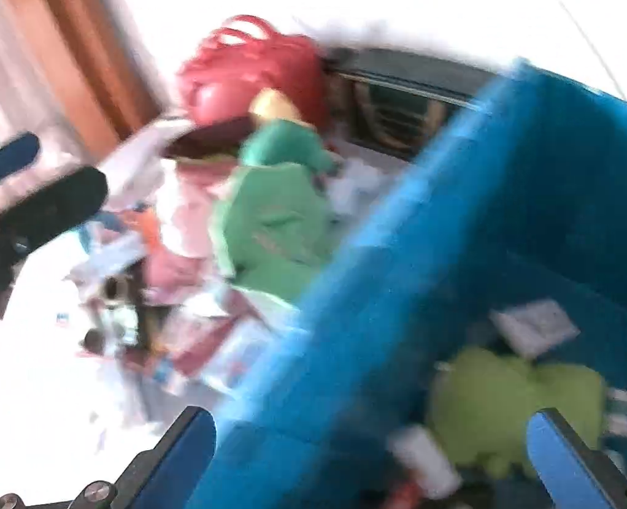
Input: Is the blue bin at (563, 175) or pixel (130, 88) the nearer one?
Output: Pretty sure it's the blue bin at (563, 175).
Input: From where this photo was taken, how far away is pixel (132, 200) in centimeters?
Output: I'd say 81.2cm.
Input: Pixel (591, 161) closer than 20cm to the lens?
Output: nope
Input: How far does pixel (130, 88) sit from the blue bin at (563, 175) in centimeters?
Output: 116.3cm
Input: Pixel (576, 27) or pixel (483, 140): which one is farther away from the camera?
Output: It would be pixel (576, 27).
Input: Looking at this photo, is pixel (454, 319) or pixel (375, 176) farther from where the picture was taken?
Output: Pixel (375, 176) lies farther out.
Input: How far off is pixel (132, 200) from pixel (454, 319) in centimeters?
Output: Around 74.9cm, point to point.
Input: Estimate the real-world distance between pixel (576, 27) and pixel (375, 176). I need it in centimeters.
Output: Just about 43.6cm.
